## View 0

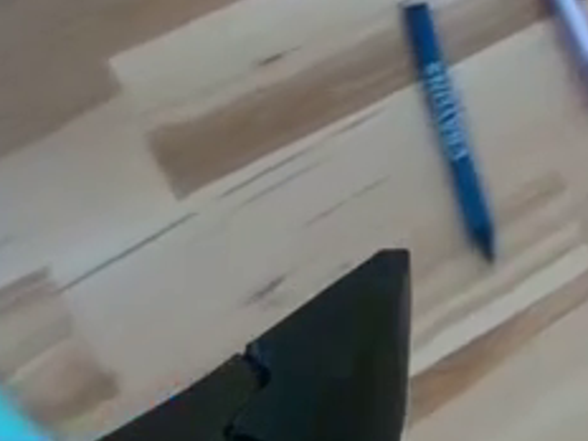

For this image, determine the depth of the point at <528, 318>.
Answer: 28.4 centimetres.
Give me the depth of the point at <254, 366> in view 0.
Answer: 7.6 centimetres.
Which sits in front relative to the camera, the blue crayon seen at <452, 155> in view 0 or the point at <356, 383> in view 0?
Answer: The point at <356, 383> in view 0.
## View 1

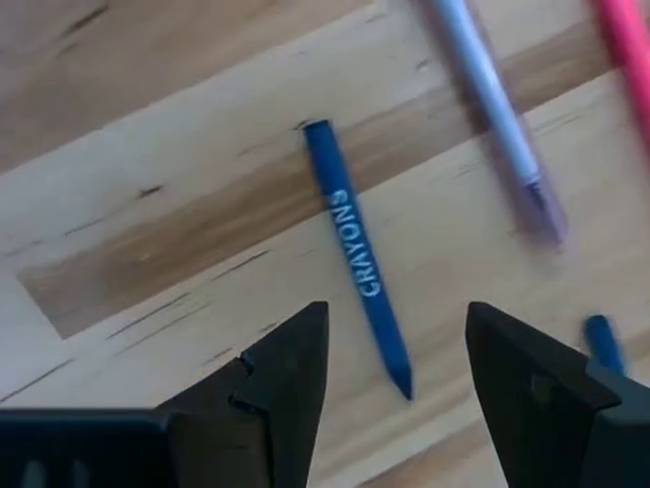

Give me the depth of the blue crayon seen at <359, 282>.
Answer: 12.8 centimetres.
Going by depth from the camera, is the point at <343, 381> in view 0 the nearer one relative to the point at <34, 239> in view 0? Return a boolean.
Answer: True
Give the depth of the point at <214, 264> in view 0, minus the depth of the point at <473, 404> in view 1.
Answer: 11.6 centimetres.
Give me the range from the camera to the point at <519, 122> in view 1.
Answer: 12.1 centimetres.
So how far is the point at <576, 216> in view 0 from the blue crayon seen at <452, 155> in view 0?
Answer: 5.4 centimetres.
